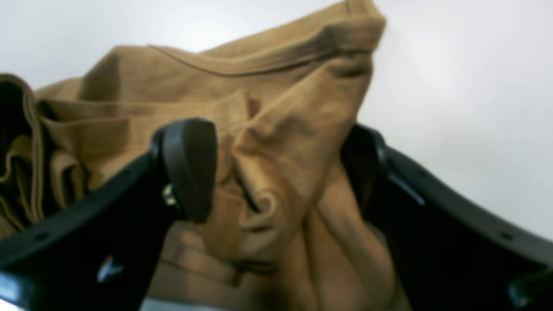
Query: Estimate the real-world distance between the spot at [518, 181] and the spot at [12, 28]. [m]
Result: 0.357 m
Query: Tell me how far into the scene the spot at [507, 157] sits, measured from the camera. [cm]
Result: 9.9 cm
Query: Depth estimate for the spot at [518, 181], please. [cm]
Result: 9.7 cm
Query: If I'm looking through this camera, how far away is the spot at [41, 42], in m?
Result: 0.184 m
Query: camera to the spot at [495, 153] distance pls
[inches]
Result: 4.0 in
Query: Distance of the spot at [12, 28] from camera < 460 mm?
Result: yes
